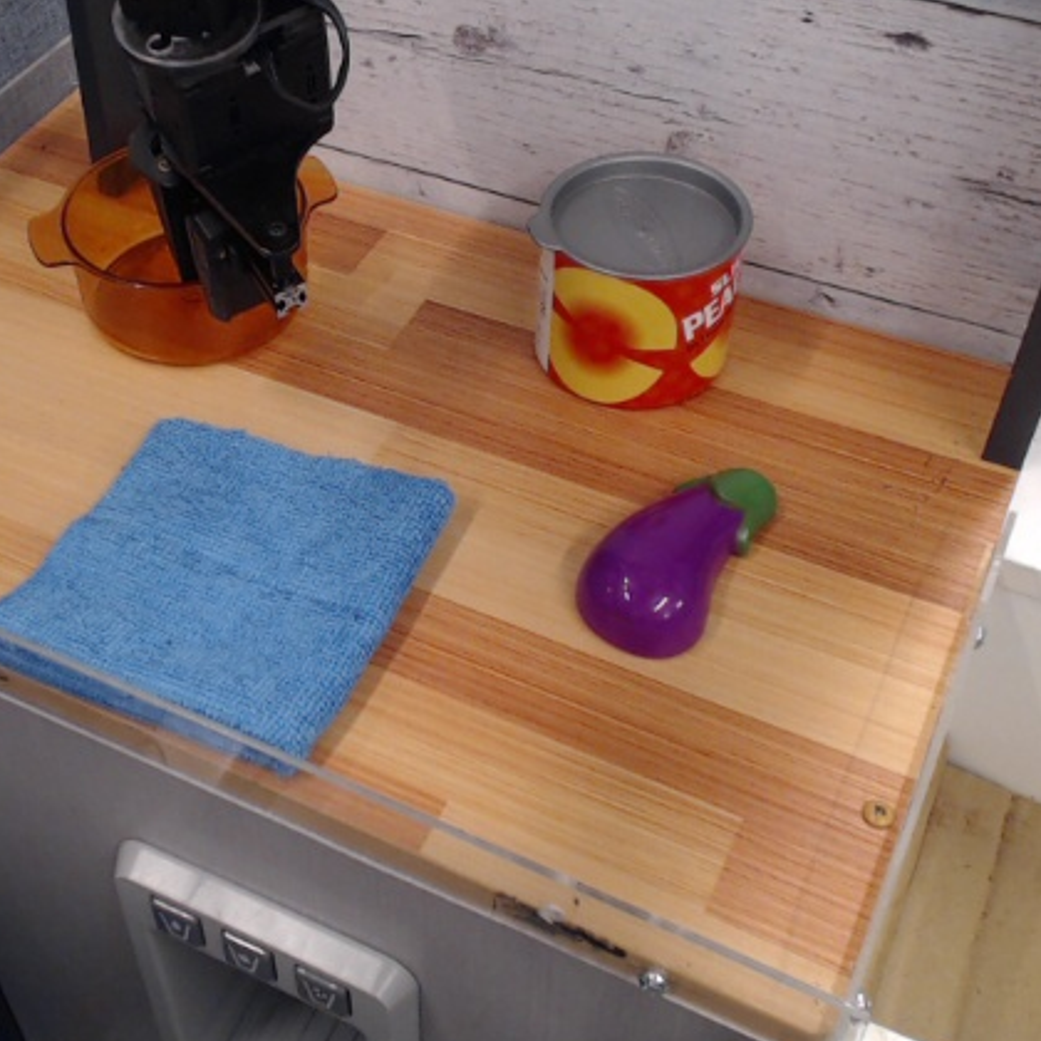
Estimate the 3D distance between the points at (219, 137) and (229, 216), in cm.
2.4
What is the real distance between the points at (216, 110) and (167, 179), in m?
0.06
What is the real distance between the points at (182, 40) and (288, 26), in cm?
3.1
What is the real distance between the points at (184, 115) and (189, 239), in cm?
8.2
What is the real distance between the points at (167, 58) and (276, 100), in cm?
4.2
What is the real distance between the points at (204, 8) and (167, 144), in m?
0.06
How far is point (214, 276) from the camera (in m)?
0.45
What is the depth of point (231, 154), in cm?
43.5
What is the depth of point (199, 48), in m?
0.40
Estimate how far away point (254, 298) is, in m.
0.48
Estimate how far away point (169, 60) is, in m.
0.40
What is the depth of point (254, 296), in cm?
47.9
